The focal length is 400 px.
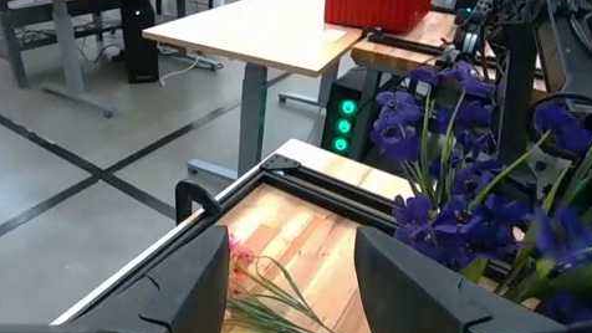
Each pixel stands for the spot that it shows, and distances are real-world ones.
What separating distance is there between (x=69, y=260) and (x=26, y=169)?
2.655 feet

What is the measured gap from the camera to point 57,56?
3.377 m

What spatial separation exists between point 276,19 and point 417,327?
1986mm

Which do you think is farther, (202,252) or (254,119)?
(254,119)

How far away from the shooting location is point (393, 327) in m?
0.085

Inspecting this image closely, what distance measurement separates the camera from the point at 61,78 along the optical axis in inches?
120.92

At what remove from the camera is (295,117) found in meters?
2.910

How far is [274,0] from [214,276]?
2.391 m

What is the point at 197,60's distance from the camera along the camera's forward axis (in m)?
3.720

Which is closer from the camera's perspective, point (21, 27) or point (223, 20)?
point (223, 20)

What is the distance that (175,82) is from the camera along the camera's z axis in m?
3.279

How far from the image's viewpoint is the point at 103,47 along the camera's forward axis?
353.1 cm

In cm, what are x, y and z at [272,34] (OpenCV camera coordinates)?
(-10.1, -55.7, 170.8)

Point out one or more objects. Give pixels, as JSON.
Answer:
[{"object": "purple flowers", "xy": [470, 187]}]

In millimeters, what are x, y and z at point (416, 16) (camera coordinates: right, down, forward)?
(543, -685, 1911)

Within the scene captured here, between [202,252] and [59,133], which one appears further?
[59,133]

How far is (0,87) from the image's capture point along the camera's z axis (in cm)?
287.3

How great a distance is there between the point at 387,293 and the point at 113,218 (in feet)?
6.541
